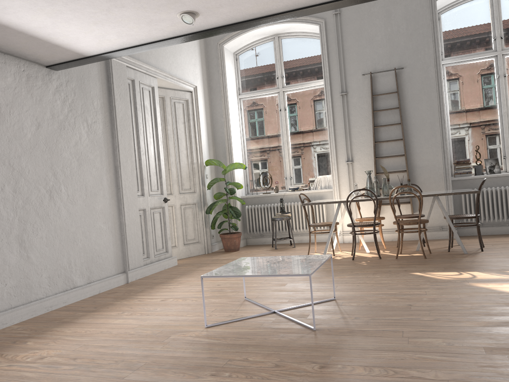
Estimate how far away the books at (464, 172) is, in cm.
716.8
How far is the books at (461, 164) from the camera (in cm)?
717.6
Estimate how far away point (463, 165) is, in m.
7.16
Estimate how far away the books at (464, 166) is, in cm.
717.8
